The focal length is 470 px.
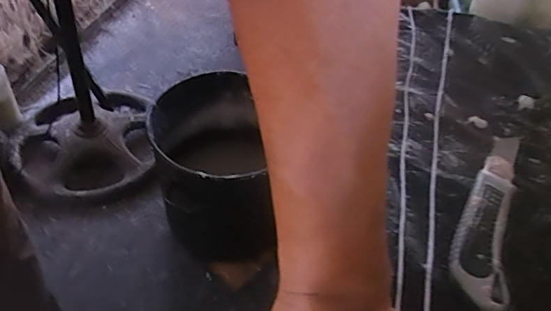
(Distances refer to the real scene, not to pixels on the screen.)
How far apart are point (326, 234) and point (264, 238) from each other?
2.362 ft

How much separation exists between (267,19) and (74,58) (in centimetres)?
119.2

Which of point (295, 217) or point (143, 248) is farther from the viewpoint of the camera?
point (143, 248)

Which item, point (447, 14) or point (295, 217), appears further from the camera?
point (447, 14)

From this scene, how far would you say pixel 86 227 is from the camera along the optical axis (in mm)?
1216

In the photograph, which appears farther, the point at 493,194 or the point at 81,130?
the point at 81,130

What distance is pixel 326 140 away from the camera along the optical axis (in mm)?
205

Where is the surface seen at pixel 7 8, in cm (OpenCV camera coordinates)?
(-95.0, -52.1, 164.2)

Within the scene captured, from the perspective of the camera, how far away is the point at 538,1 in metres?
0.56

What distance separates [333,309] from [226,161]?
108.2 centimetres

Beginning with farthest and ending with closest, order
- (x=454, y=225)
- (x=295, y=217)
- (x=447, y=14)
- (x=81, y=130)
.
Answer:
(x=81, y=130)
(x=447, y=14)
(x=454, y=225)
(x=295, y=217)

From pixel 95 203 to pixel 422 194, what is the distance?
1114 mm

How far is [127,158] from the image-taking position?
1.35m

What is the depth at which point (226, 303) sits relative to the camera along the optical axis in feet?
3.59

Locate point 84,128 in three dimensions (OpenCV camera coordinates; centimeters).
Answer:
(-56.8, -7.9, 137.8)

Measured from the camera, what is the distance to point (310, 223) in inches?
8.90

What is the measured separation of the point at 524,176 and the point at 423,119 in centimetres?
9.0

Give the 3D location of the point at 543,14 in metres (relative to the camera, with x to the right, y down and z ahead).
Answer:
(0.323, -0.169, 0.568)

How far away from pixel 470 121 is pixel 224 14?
1744mm

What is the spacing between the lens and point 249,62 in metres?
0.22

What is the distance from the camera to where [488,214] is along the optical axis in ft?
1.05

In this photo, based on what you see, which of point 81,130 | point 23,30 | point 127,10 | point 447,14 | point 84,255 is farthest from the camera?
point 127,10

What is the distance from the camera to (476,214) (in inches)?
12.68
